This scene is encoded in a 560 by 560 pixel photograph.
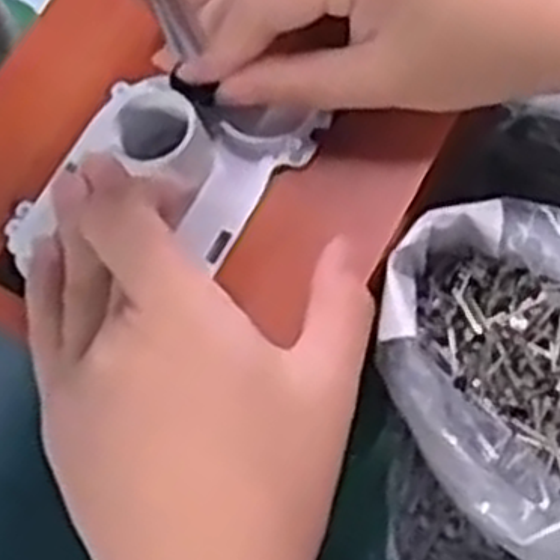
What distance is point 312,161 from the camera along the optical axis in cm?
35.9

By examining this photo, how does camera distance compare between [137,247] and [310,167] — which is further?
[310,167]

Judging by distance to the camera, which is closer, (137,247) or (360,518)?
(137,247)

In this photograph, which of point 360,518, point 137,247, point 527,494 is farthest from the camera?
point 360,518

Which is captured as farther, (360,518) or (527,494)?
(360,518)

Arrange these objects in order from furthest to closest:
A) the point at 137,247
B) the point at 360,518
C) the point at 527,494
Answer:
the point at 360,518
the point at 527,494
the point at 137,247

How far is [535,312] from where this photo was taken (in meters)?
0.358

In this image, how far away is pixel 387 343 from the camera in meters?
0.343

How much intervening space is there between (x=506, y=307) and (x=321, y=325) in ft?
0.262

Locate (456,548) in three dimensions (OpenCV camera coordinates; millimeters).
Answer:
(55, 83, 359)

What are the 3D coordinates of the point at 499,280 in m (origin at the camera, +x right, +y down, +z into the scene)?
(0.071, 0.000, 0.366)

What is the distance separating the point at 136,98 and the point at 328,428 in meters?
0.123

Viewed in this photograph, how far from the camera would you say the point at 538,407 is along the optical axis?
35.1 centimetres

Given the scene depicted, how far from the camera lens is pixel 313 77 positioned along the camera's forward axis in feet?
1.111

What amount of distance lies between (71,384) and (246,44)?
112 millimetres

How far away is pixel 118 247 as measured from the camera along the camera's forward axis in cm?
30.2

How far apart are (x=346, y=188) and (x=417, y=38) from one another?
5.5 centimetres

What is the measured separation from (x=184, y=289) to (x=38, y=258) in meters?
0.074

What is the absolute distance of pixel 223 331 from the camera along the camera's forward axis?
0.298 metres

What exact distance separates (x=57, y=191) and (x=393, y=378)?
12.0 centimetres

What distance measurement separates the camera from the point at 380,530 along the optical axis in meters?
0.385

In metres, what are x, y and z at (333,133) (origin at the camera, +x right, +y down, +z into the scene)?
(0.017, -0.047, 0.359)

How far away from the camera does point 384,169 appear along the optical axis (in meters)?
0.356
